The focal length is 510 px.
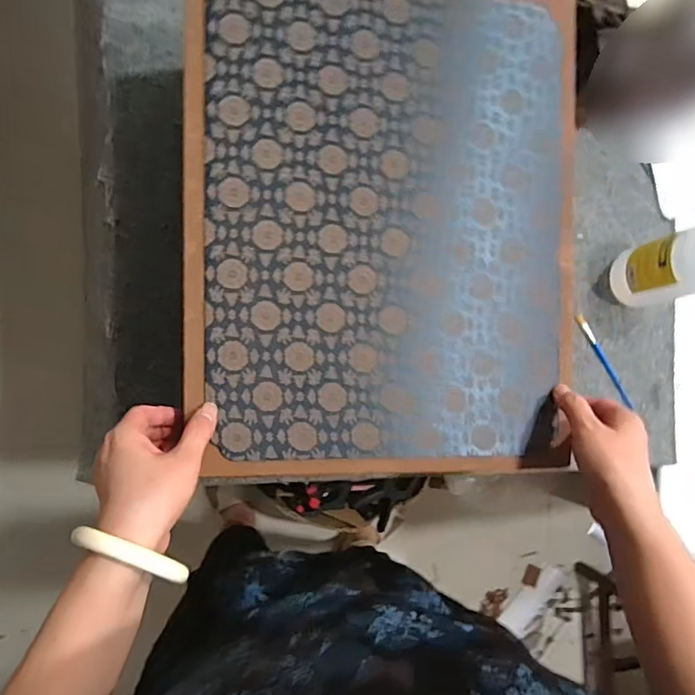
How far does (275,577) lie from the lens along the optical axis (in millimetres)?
492

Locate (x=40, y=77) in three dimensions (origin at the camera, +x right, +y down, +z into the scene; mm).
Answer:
(-785, -681, 1392)

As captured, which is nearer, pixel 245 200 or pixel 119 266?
pixel 245 200

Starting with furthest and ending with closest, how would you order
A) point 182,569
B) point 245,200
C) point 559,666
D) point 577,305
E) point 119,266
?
1. point 559,666
2. point 577,305
3. point 119,266
4. point 245,200
5. point 182,569

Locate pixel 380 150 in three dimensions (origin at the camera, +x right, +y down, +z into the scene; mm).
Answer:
(28, -170, 468)

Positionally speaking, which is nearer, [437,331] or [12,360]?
[437,331]

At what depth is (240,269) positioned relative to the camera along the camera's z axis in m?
0.442

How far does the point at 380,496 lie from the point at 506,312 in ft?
2.364

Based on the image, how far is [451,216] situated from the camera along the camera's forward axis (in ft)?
1.568

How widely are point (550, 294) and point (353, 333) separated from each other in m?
0.193

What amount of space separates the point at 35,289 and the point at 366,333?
1269 millimetres

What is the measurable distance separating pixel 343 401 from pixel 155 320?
280 millimetres

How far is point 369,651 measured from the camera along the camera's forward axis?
0.264 m

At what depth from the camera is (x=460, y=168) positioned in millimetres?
483

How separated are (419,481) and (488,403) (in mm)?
697

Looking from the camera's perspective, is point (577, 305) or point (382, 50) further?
point (577, 305)

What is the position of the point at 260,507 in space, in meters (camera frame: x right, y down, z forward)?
(-0.219, 0.403, 1.250)

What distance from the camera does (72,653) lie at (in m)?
0.295

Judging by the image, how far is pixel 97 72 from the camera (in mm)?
621

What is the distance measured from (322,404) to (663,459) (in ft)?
1.713

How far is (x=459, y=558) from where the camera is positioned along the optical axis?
1.384 m

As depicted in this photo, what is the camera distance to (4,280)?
1.329 meters

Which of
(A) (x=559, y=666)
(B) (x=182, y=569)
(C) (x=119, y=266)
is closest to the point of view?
(B) (x=182, y=569)
